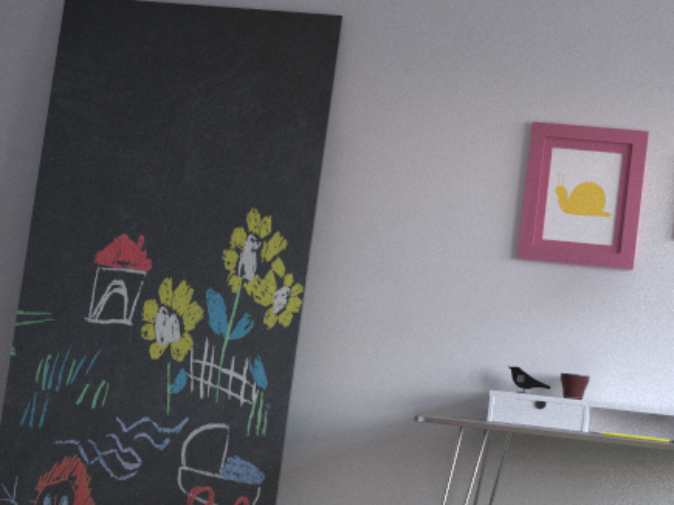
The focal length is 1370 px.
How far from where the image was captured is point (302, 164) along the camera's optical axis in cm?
455

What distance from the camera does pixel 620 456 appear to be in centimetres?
427

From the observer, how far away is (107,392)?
4.54m

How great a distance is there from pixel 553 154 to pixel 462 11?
558 mm

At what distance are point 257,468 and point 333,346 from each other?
1.58 ft

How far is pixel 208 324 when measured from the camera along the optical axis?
14.8 feet

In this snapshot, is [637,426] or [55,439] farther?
[55,439]

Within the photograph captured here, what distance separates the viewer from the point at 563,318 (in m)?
4.37

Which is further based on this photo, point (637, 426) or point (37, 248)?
point (37, 248)

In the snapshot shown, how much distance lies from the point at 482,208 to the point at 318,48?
2.46ft

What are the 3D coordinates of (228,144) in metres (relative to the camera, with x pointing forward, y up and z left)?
(4.63, 0.34, 0.35)

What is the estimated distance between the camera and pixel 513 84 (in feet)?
14.8

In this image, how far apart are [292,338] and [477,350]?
0.60m

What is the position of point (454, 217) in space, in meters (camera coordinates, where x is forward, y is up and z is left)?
(4.49, 0.11, -0.38)

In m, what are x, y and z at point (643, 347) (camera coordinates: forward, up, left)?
(4.29, -0.30, -0.97)

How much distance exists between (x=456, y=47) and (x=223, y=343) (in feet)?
4.00

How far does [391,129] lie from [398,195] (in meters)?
0.22

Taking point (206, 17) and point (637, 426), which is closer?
point (637, 426)

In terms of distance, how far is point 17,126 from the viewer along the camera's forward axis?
4902 mm

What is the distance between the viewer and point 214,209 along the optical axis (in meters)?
4.59

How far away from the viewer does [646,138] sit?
4.35 meters
